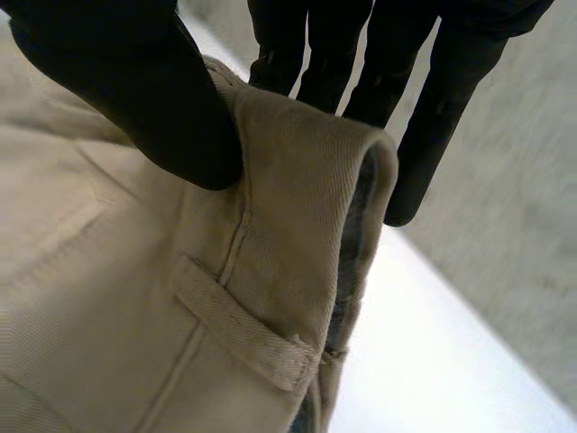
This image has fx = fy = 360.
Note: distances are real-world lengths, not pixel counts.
Q: Next, the distance between the spot at pixel column 517, row 274 and the spot at pixel column 513, row 134.
A: About 19.4 centimeters
Q: What's the range from the camera to the spot at pixel column 518, row 345?
A: About 51.2 centimeters
Q: How far is the spot at pixel column 536, row 341 from where the picture was taken?
A: About 49.7 centimeters
Q: Would the spot at pixel column 456, row 332 be more than 63 centimeters from the camera in this shot? (yes/no)
A: No
Q: I want to know how far the spot at pixel column 479, row 195 is from the camera.
A: About 50.4 centimeters
Q: I'd like the distance from the camera to the spot at pixel column 513, row 134.
A: About 46.4 centimeters
Q: what depth is the spot at pixel column 517, row 274 at
A: About 49.5 centimeters
